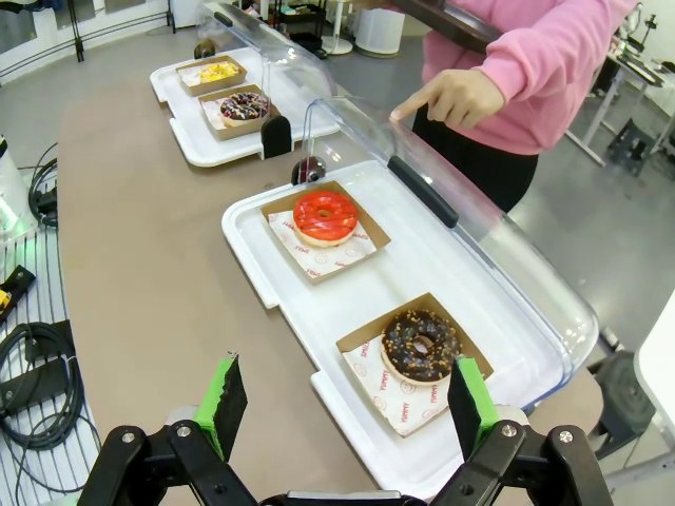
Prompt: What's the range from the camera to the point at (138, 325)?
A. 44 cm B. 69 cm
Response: A

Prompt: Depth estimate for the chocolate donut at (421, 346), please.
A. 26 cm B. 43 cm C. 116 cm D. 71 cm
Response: B

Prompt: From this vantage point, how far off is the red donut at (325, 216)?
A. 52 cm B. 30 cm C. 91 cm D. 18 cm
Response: A

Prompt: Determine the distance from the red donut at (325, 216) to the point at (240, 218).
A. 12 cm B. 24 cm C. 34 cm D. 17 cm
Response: A

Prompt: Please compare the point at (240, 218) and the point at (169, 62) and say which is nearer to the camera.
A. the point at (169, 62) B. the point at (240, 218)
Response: B

